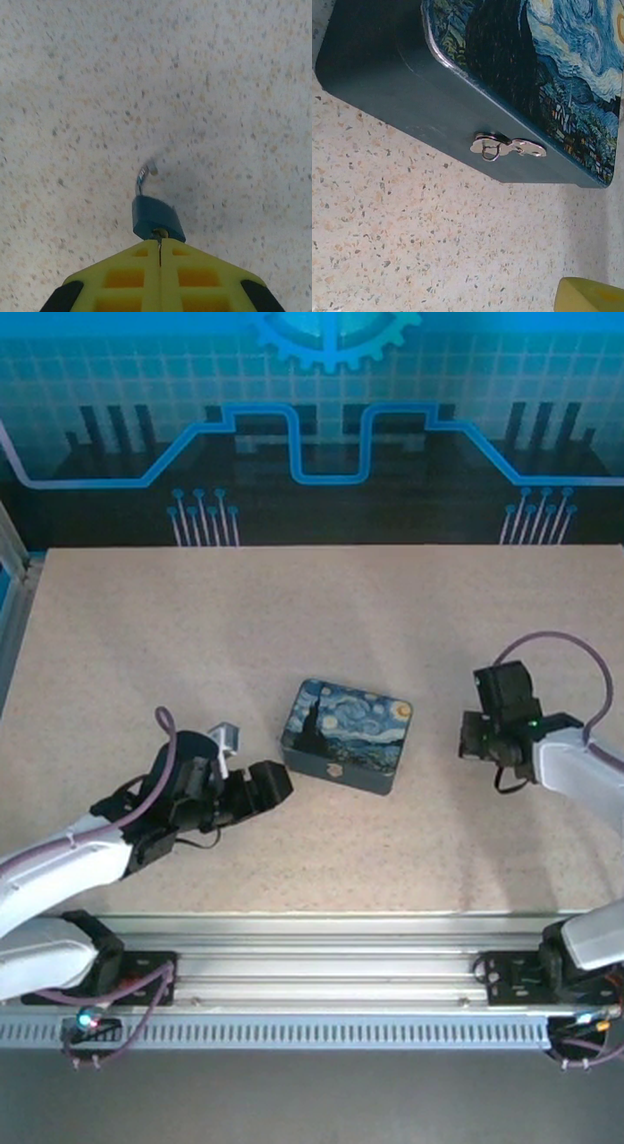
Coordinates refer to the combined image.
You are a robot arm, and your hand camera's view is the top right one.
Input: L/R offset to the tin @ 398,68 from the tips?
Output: 1.1cm to the left.
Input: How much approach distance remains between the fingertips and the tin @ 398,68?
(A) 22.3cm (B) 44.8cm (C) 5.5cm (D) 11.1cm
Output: C
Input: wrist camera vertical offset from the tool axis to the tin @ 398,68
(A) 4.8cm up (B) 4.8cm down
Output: A
